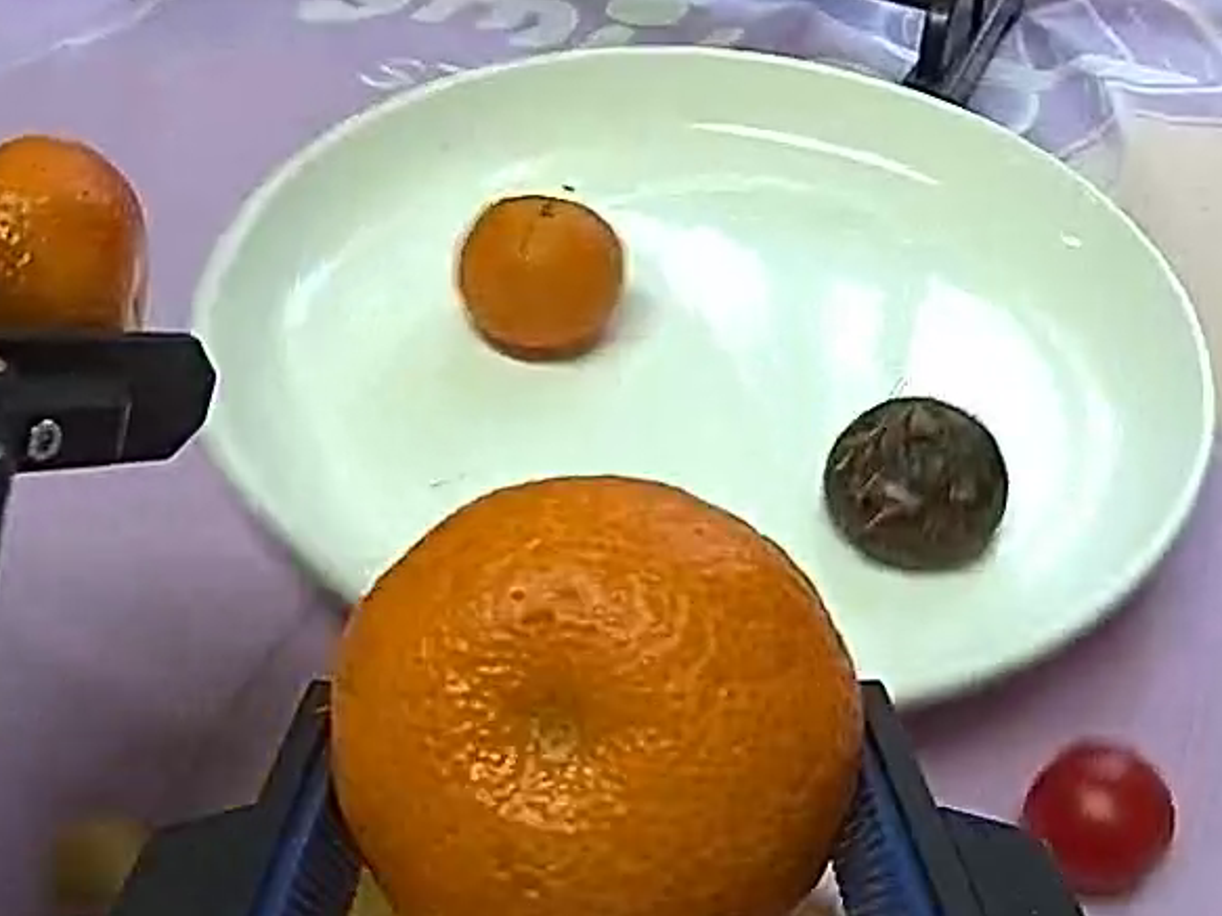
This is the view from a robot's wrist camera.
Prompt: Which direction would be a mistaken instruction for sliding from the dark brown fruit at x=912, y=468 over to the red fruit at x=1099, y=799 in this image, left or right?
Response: Left

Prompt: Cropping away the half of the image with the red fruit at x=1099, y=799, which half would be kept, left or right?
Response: Left

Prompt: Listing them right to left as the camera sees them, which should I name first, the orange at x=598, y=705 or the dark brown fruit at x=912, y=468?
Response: The dark brown fruit

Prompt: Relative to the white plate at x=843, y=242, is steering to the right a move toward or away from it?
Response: Toward

